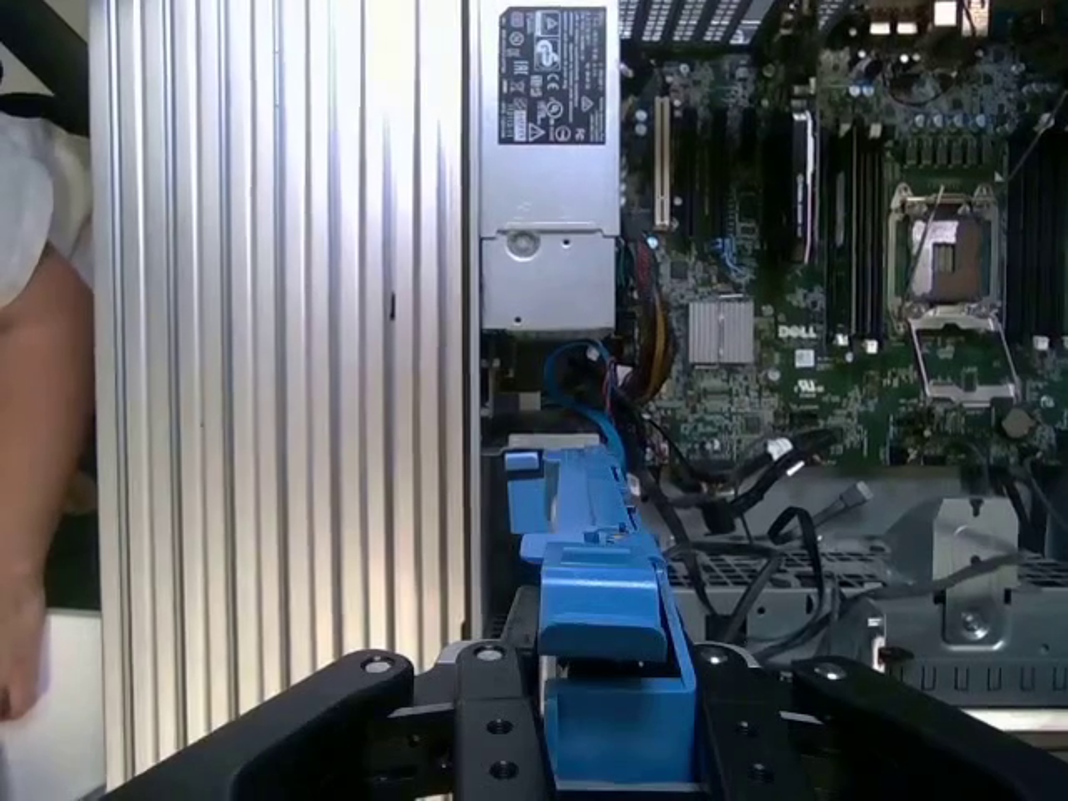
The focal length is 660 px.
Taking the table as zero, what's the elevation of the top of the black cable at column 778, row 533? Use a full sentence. Measured up from the table, the highest point of the black cable at column 778, row 533 is at 4.7 in.
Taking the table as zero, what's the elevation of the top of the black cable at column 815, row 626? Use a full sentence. The top of the black cable at column 815, row 626 is 5.8 in above the table.
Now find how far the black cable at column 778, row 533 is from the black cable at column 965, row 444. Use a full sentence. As the crow flies, the black cable at column 965, row 444 to the black cable at column 778, row 533 is 5.9 in.
